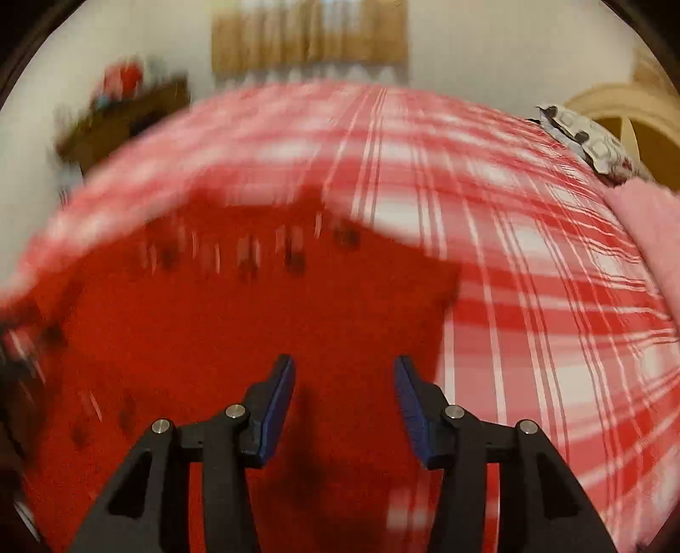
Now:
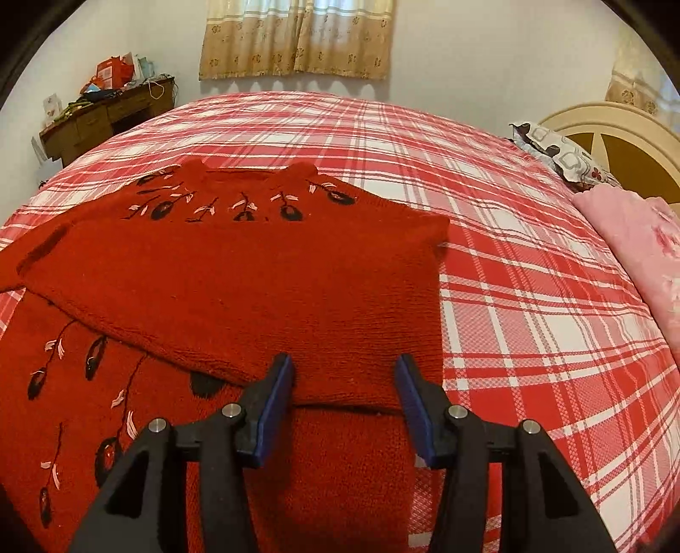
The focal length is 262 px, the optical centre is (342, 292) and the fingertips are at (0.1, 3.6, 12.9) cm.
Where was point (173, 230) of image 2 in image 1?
[181, 279]
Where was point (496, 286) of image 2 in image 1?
[507, 334]
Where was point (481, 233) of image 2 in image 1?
[499, 266]
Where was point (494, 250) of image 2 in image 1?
[512, 284]
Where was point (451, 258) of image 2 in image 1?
[461, 309]
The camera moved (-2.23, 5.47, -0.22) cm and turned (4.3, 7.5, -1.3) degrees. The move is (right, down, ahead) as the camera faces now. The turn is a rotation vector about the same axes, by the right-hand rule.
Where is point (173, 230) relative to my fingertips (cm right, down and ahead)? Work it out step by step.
Match in image 1: (181, 279)
Lens distortion: too large to triangulate
Depth by eye ≈ 17.3 cm
Right of the camera ≈ -13.5 cm
Down from the camera ≈ -4.9 cm
Offset = (right, down, depth) - fingertips = (-13.5, -4.9, 17.3) - (0.1, 3.6, 12.9) = (-13.6, -8.5, 4.4) cm
Would closing now pinch that exact spot? no
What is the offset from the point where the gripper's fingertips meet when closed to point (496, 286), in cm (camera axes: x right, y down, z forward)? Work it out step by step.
Match in image 1: (507, 334)
Lens distortion: too large to triangulate
Depth by eye ≈ 19.0 cm
Right of the camera ≈ 12.8 cm
Down from the camera ≈ -0.5 cm
Offset = (right, down, depth) - fingertips = (12.8, -0.5, 19.0) - (0.1, 3.6, 12.9) = (12.7, -4.1, 6.1) cm
Would closing now pinch that exact spot? no
